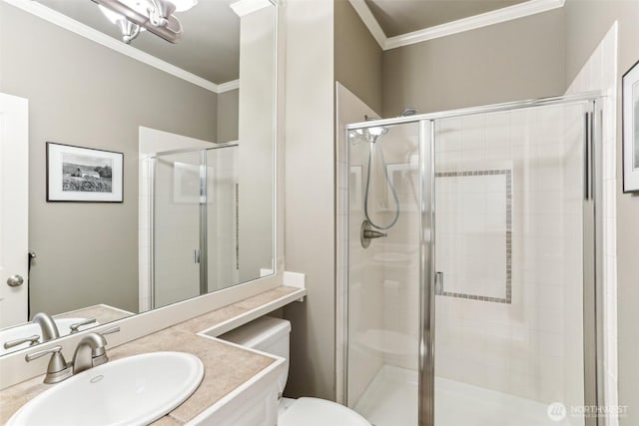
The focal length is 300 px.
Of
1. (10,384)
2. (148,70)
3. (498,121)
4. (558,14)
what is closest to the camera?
(10,384)

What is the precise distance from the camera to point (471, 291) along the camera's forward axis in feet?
5.92

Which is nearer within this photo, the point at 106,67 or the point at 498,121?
the point at 106,67

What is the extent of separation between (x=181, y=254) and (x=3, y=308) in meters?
0.56

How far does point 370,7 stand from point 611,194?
5.75 ft

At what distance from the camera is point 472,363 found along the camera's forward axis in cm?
179

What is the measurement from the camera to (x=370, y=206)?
190 centimetres

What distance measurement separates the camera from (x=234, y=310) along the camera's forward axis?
4.59 feet

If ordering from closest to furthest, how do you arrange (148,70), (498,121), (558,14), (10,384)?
(10,384), (148,70), (498,121), (558,14)

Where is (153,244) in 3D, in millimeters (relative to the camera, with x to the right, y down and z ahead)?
(-646, 124, 1186)

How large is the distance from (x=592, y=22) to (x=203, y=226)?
6.69ft

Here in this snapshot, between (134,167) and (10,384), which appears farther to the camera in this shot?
(134,167)

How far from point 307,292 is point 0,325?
1.23 metres

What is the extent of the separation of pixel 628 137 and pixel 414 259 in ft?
3.32

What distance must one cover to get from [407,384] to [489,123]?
5.17ft

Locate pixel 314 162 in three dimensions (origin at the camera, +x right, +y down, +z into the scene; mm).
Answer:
(-31, -290, 1734)

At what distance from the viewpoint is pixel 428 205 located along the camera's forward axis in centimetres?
166

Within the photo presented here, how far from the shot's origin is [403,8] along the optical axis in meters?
2.05

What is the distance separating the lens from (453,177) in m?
1.72

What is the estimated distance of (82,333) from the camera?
95cm

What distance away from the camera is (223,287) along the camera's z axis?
1.47 m

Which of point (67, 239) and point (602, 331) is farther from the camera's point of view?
point (602, 331)

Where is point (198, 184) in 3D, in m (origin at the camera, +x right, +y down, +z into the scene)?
(-0.55, -0.13, 1.39)
